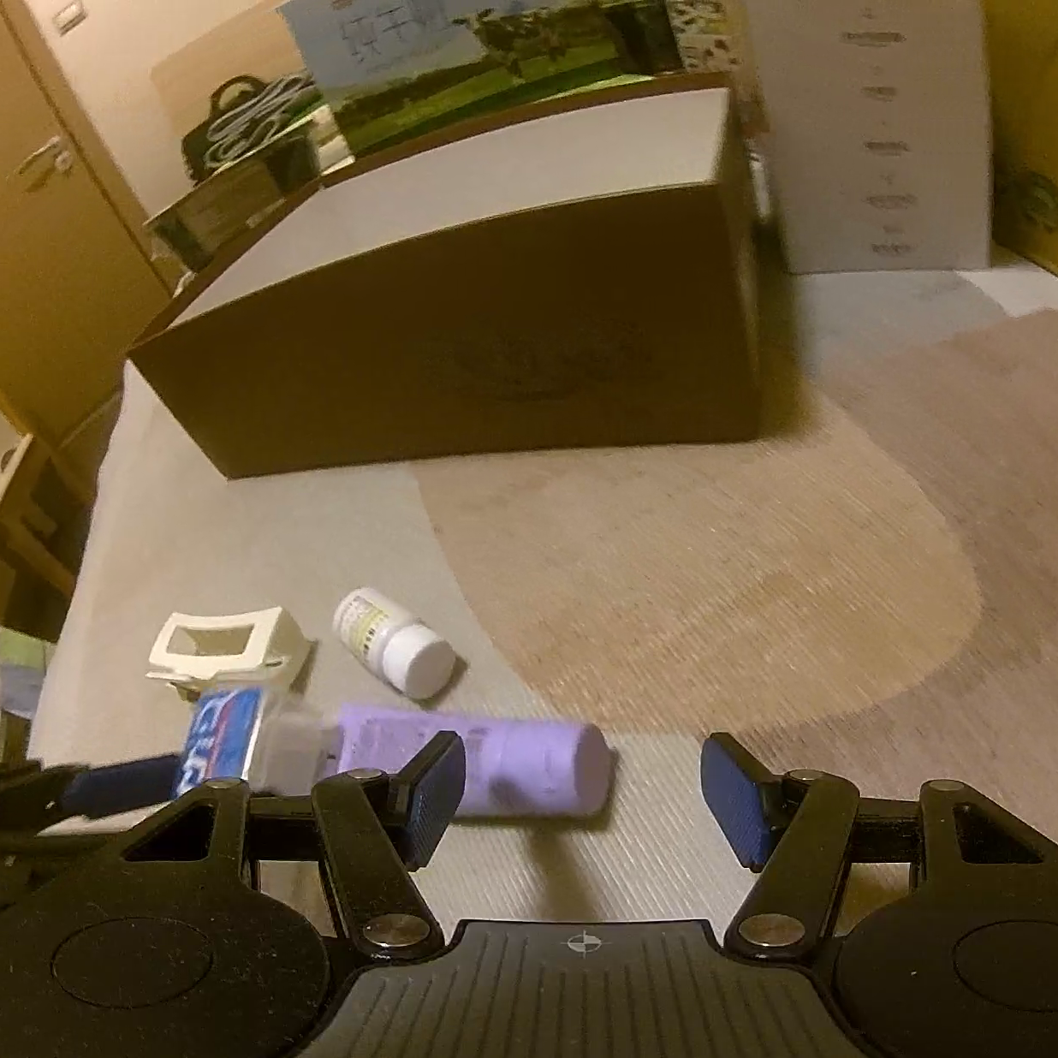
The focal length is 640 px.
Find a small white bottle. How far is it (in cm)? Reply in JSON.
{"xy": [387, 635], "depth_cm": 22.4}
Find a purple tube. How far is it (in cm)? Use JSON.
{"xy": [525, 767], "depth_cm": 17.8}
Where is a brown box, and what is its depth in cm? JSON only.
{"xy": [549, 276], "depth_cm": 21.6}
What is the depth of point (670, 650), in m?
0.22
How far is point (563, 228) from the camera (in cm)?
19.7
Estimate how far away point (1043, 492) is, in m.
0.21
